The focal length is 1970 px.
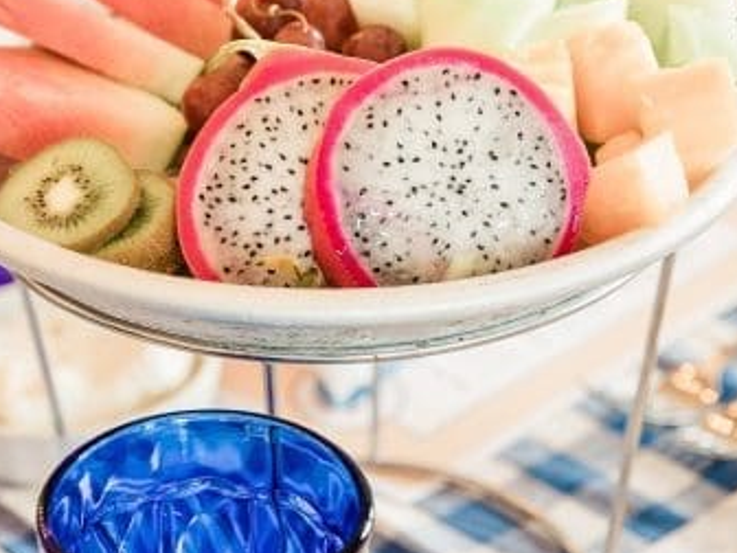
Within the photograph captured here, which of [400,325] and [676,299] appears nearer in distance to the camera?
[400,325]

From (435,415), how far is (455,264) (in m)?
0.35

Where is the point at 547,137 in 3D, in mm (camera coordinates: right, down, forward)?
(67, -52, 733)

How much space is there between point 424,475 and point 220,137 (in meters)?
0.33

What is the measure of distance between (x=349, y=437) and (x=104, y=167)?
1.04ft

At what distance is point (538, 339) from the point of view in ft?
3.68

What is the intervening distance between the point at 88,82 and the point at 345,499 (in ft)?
0.72

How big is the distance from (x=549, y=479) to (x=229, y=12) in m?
0.33

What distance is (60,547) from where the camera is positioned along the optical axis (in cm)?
68

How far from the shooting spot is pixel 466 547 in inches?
38.3

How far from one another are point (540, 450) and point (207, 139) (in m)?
0.36

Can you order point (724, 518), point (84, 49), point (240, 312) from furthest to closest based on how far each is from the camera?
point (724, 518) → point (84, 49) → point (240, 312)

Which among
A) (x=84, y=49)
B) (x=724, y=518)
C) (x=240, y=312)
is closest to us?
(x=240, y=312)

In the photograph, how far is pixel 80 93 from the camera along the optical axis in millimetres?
809

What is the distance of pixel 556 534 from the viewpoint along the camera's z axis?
97 cm

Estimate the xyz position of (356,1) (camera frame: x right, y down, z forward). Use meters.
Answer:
(-0.01, -0.12, 0.83)

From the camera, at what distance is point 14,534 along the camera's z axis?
3.19 feet

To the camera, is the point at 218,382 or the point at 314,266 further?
the point at 218,382

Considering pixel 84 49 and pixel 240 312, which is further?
pixel 84 49

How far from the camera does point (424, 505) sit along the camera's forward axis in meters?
1.00

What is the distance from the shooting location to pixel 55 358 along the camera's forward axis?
3.41 feet

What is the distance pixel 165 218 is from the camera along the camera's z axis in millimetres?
764

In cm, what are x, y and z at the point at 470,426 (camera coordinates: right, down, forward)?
(5, 8, 106)
